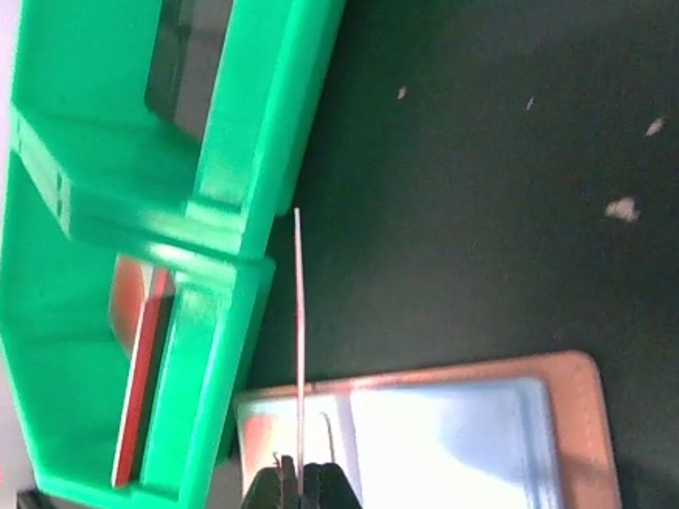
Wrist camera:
Question: 50 cm: is pixel (x=139, y=179) farther than that from the camera?
Answer: no

Question: Not the pixel distance, the real one: how far is pixel (x=614, y=436) from pixel (x=187, y=42) in centimetres?
Answer: 23.8 cm

Question: Find the depth of pixel (x=614, y=436). In centimetres, please.
Answer: 13.6 cm

Question: depth from camera for pixel (x=187, y=42)
In centimetres, please.
Answer: 27.9 cm

Question: Ranking pixel (x=181, y=258) and pixel (x=106, y=323) by distance from the camera, which comes out farther?
Answer: pixel (x=106, y=323)

Question: From the viewpoint of this shot, is pixel (x=230, y=433) under 50 cm away?
Answer: yes

